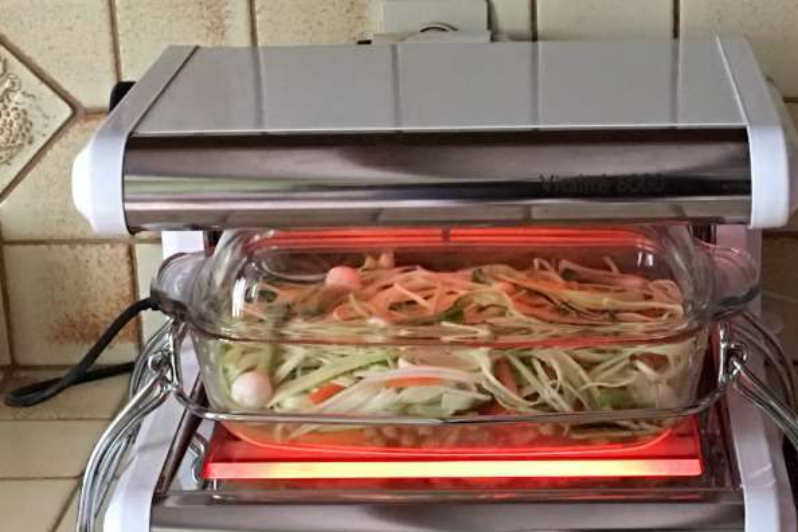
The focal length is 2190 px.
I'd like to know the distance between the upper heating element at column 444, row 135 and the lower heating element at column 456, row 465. About 0.2 metres
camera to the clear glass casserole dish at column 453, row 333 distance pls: About 1.4 metres
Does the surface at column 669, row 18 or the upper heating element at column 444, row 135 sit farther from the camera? The surface at column 669, row 18
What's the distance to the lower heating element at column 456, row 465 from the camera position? About 1.4 metres
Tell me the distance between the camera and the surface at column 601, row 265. About 1.5 metres
